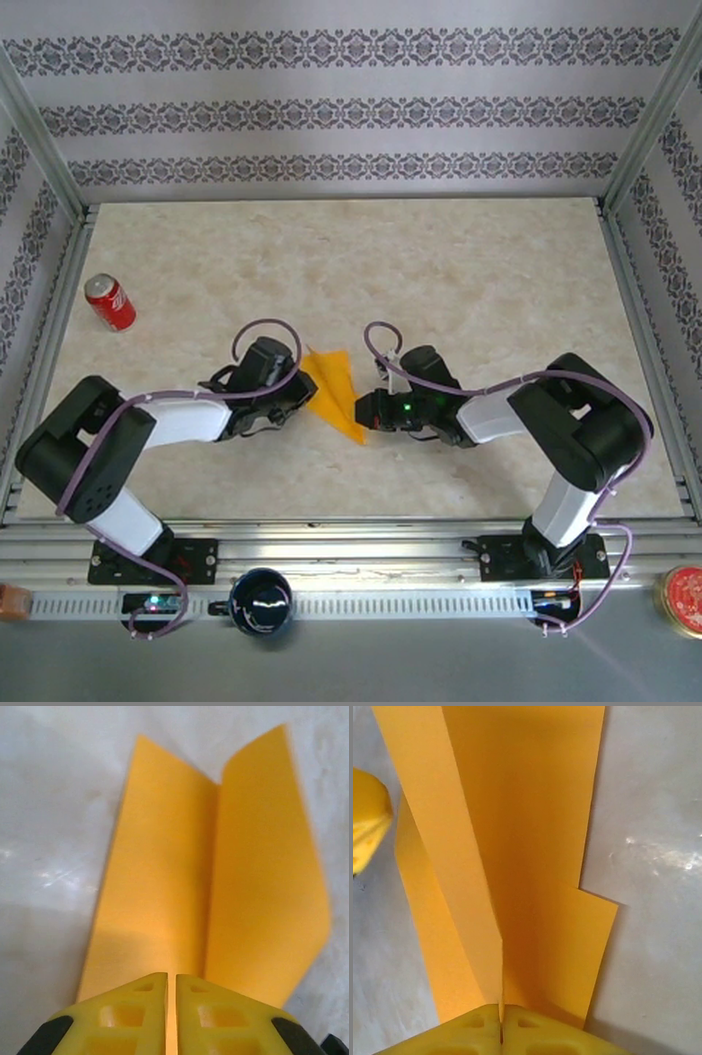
I'd like to know which is nearer the camera: the paper plane at 525,806 or the surface at 677,1045.

the surface at 677,1045

I'd like to know which is nearer the camera: the surface at 659,918 or the surface at 500,809.

the surface at 659,918

I'd like to know which is nearer the camera: the surface at 679,779 or the surface at 492,893.

the surface at 679,779

Camera distance of the surface at 440,795? (Unit: cm)

13.0 centimeters

i need the depth for the surface at 368,846
(Unit: cm)

12.7 centimeters

